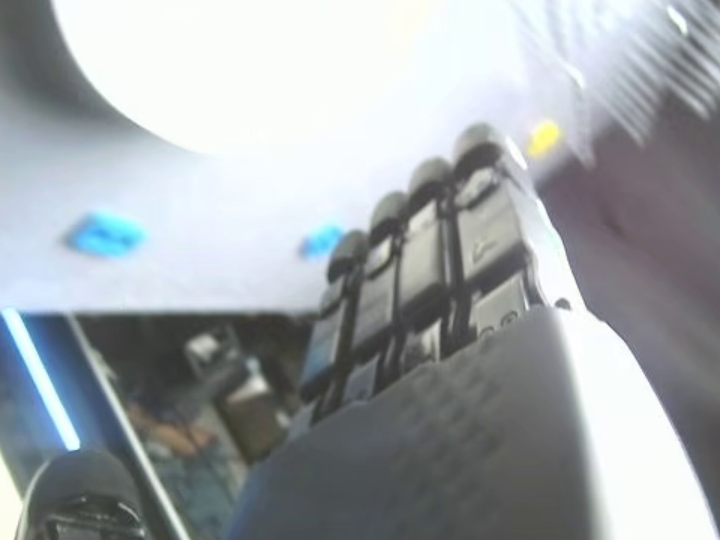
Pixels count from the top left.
Q: quick q: point (x=516, y=72) under 1 m from the cam?
A: yes
Q: quick q: point (x=183, y=194) under 0.8 m from the cam?
A: yes
Q: quick q: point (x=182, y=245) under 0.2 m from the cam?
A: no
Q: quick q: point (x=476, y=20) under 0.2 m from the cam?
A: no
Q: quick q: point (x=209, y=212) under 0.2 m from the cam?
A: no
